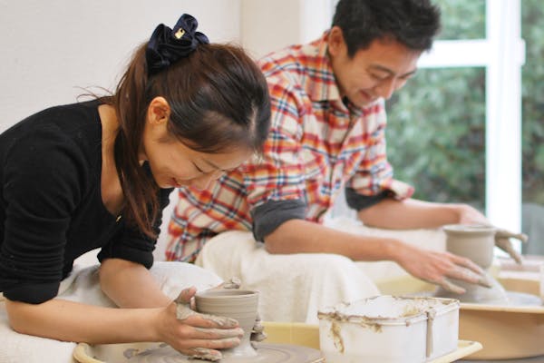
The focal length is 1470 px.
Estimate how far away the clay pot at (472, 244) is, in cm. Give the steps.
Edge pixels: (445, 246), (494, 246)
Actual size ≈ 9.5 cm
Size in pixels = 494 − 445 = 49 px
Distance = focal length × actual size / size in pixels = 1470 × 9.5 / 49 = 285.0 cm
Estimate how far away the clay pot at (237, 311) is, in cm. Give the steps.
Edge pixels: (226, 288), (226, 354)
Actual size ≈ 9.3 cm
Size in pixels = 354 − 288 = 66 px
Distance = focal length × actual size / size in pixels = 1470 × 9.3 / 66 = 207.1 cm
